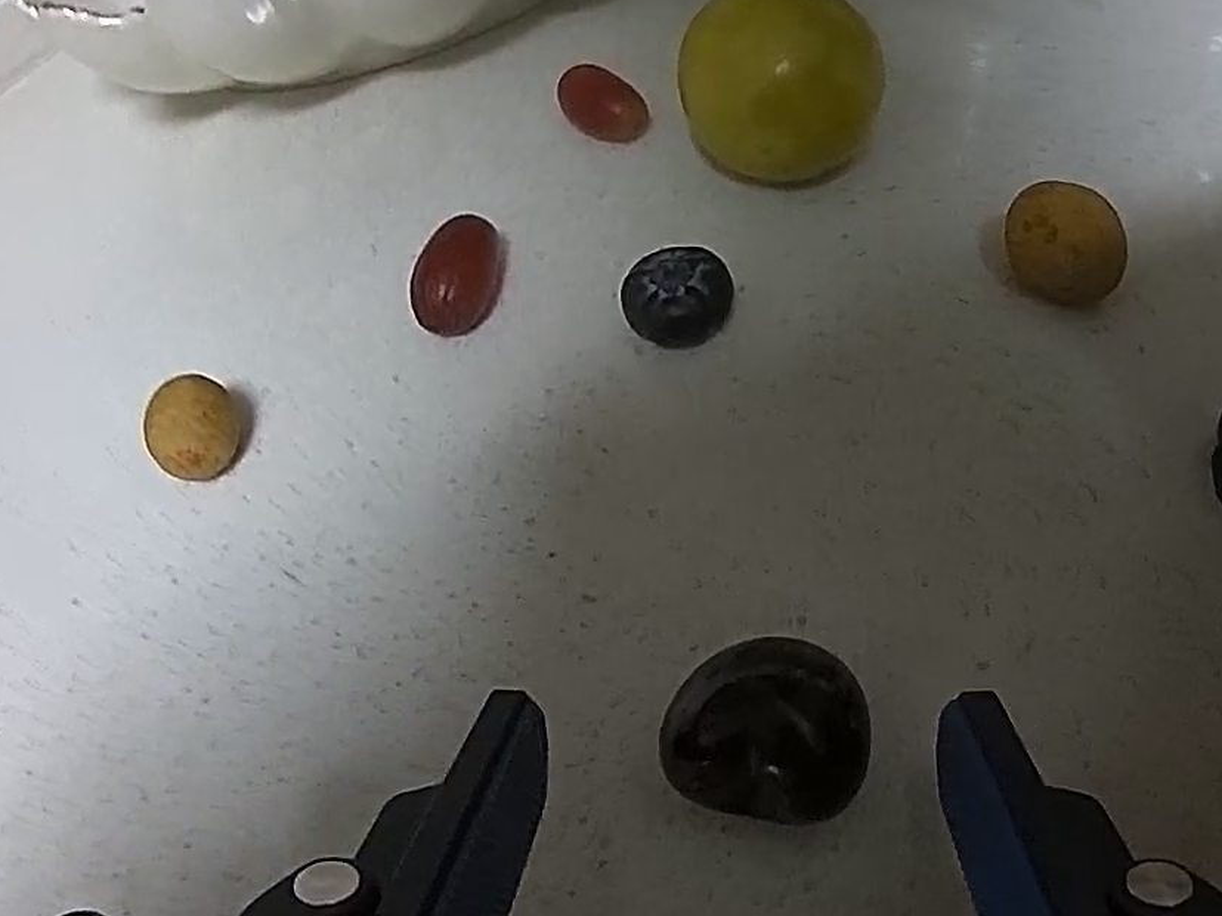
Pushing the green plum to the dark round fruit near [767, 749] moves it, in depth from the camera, closer
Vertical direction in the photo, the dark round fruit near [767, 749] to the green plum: up.
